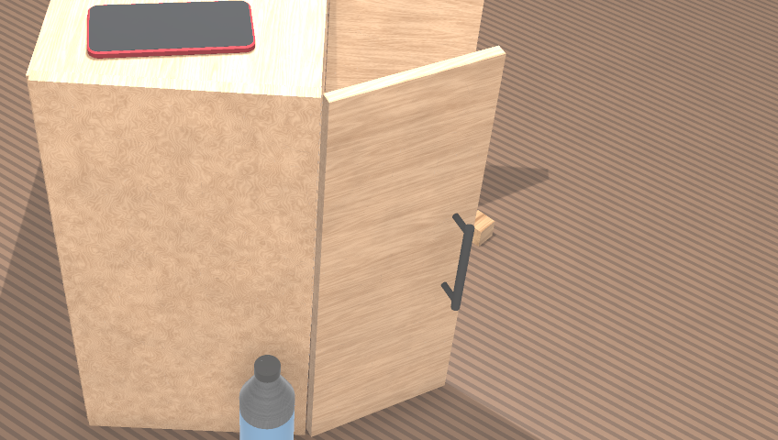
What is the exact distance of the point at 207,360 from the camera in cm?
142.4

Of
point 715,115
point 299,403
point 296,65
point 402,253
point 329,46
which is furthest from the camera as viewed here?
point 715,115

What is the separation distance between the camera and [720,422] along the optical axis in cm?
160.0

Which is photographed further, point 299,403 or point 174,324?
point 299,403

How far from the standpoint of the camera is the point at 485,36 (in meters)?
2.145

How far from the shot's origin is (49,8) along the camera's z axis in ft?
3.918

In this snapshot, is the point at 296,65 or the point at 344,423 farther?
the point at 344,423

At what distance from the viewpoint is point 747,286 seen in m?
1.773

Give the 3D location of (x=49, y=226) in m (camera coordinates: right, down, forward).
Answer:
(-0.493, 0.010, 1.749)

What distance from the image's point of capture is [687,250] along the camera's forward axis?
1.815 metres

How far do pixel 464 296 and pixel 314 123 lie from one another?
62.5cm

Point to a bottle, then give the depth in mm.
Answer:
(267, 403), 1377 mm

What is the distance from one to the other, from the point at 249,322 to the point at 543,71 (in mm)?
912

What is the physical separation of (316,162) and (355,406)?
0.450 m

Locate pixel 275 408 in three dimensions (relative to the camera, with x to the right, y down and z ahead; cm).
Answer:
(-13.0, 21.6, 138.2)

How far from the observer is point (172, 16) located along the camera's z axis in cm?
118.8

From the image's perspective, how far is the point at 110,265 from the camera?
1302 mm

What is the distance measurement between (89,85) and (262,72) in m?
0.162
